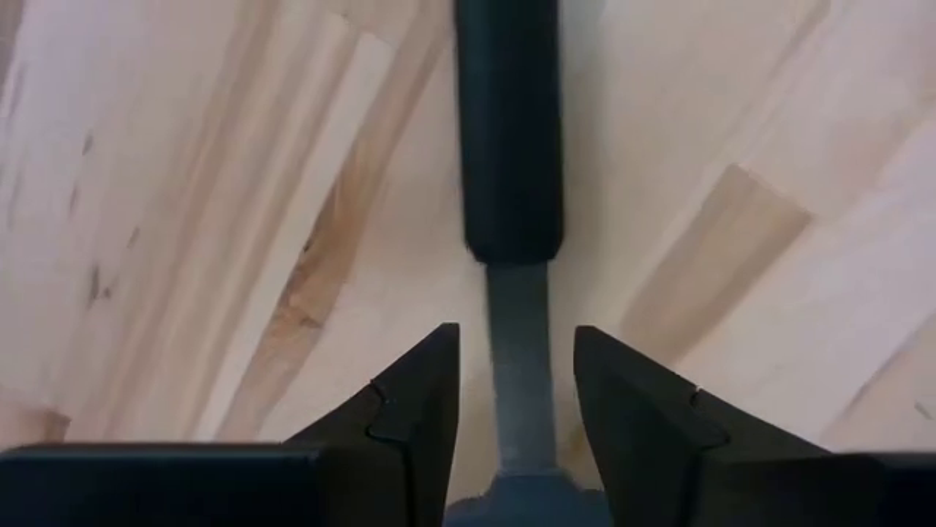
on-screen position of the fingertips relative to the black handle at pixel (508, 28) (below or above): below
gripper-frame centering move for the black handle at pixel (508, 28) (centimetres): 0.2 to the left; 7.0 up
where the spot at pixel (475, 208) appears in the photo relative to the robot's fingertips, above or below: above
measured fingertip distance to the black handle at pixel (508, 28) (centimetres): 7.4
